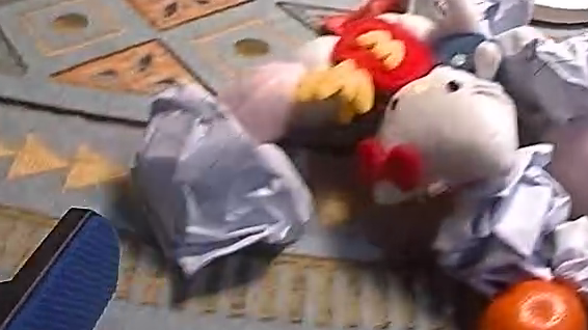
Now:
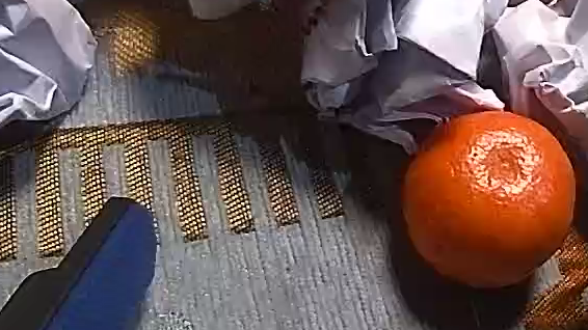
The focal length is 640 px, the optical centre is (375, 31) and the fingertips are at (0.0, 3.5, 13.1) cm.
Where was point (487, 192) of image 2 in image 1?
[527, 324]
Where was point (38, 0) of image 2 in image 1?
[288, 177]
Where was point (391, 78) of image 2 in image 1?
[483, 252]
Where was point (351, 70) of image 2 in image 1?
[461, 245]
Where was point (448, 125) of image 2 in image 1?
[514, 284]
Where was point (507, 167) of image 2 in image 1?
[542, 311]
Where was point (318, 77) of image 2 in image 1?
[442, 247]
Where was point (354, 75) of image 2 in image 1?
[463, 248]
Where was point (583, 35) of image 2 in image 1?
out of view
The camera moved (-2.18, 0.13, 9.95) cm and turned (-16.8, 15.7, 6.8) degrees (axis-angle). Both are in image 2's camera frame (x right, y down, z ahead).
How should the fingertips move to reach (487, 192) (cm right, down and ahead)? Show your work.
Same point in image 1: (527, 324)
Lens distortion: too large to triangulate
Depth by eye ≈ 12.6 cm
Right of the camera ≈ 2.3 cm
Down from the camera ≈ 3.3 cm
From the fingertips = (right, down, depth) - fingertips = (2.3, 3.3, 12.6) - (0.0, 3.5, 13.1) = (2.3, -0.2, -0.5) cm
If I closed now, would that point be between the fingertips? maybe
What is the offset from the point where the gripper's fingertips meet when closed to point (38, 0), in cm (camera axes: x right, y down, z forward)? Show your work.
Same point in image 1: (288, 177)
Lens distortion: too large to triangulate
Depth by eye ≈ 11.8 cm
Right of the camera ≈ -6.9 cm
Down from the camera ≈ -0.6 cm
From the fingertips = (right, down, depth) - fingertips = (-6.9, -0.6, 11.8) - (0.0, 3.5, 13.1) = (-6.9, -4.1, -1.3) cm
If I closed now, would that point be between the fingertips? no
